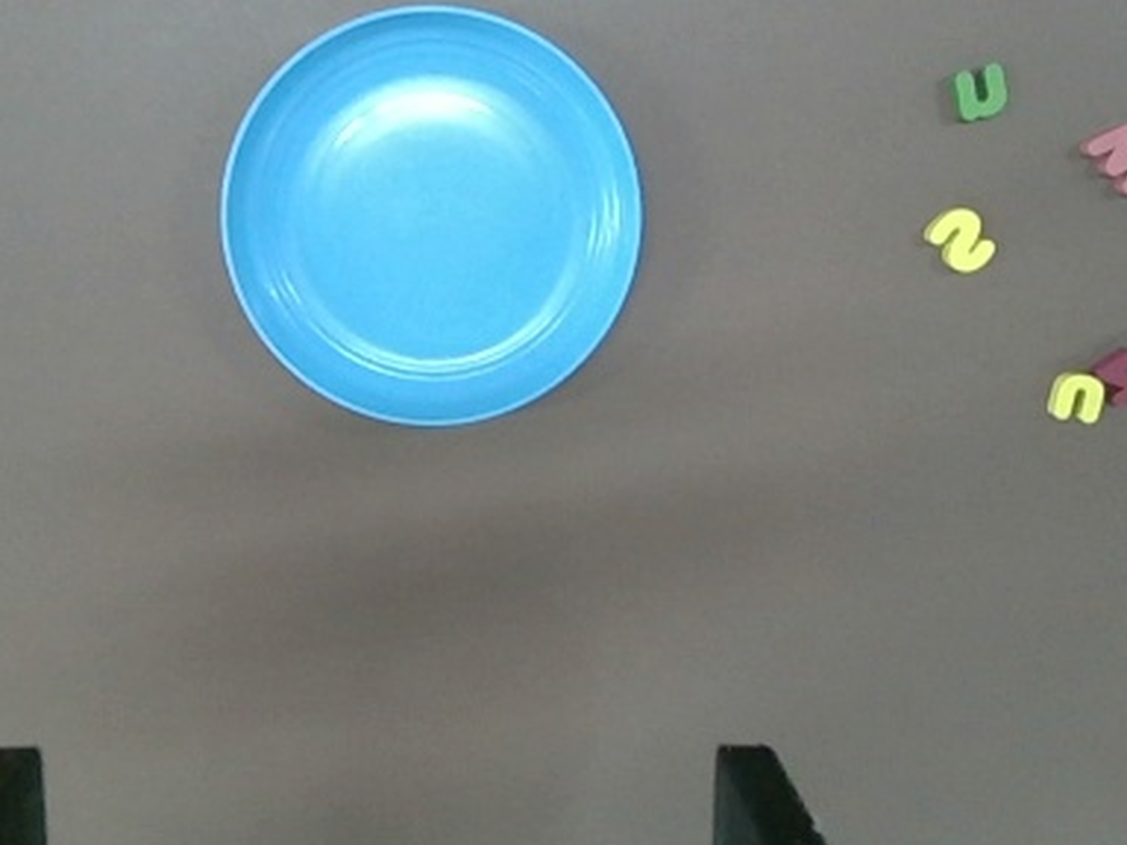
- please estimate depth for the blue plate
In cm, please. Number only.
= 54.9
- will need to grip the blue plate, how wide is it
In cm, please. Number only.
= 19.6
